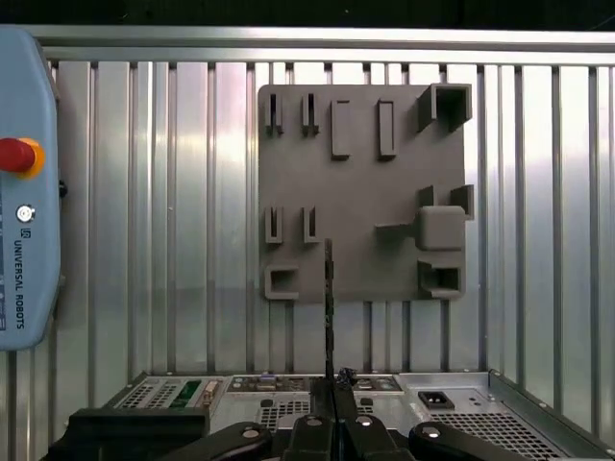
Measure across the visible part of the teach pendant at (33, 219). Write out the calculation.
Physical size ~ 28.0 cm
Endpoints: (33, 37), (33, 346)
Size in the image = 346 - 37 = 309 px
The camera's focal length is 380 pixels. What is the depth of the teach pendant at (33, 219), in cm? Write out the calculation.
Distance from the camera = focal length * physical size / size in the image = 380 * 28.0 / 309 = 34.4 cm
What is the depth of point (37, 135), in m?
0.34
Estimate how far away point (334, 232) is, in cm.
37.9
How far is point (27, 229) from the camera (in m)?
0.34
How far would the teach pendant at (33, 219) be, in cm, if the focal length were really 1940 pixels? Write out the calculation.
Distance from the camera = focal length * physical size / size in the image = 1940 * 28.0 / 309 = 175.8 cm
